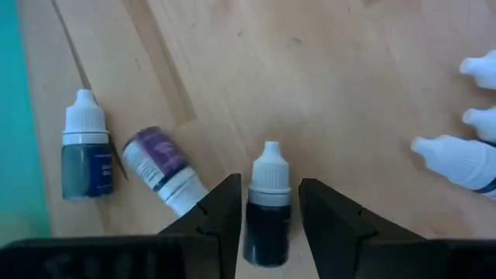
Once the photo is flipped left to right, which side of the frame holds the tiny white-capped bottle near (x=477, y=67), left or right?
A) left
B) right
A

If you crop this photo from the bottom edge upward, is the tiny white-capped bottle near (x=477, y=67) the last of the two to be cut away, compared with the white cap near (x=460, y=158)?
A) yes
B) no
A

Suppose you stand behind the camera facing the same way. Which shoulder, left or right, is the tiny white-capped bottle near (x=477, y=67) closer to?
A) right
B) left
A

Hit the white cap near (x=460, y=158) sideways toward the farthest side edge of the frame. Which way is that, right or left?
A) left
B) right
A

